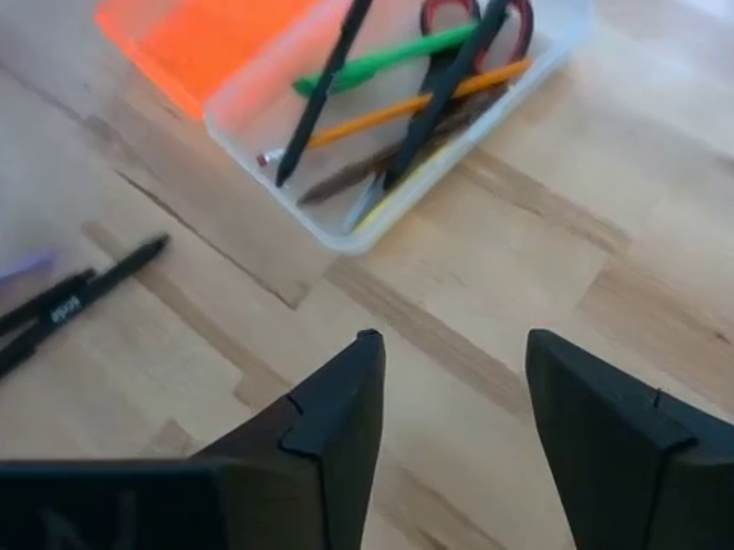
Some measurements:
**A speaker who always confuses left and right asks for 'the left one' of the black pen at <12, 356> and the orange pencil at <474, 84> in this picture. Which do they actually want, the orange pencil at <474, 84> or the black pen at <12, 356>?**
the orange pencil

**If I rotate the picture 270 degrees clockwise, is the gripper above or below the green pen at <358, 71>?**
above

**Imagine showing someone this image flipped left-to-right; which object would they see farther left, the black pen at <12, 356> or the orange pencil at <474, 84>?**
the orange pencil

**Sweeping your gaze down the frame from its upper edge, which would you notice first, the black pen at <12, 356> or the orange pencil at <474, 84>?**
the orange pencil

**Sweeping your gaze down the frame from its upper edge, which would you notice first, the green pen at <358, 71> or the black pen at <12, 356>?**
the green pen

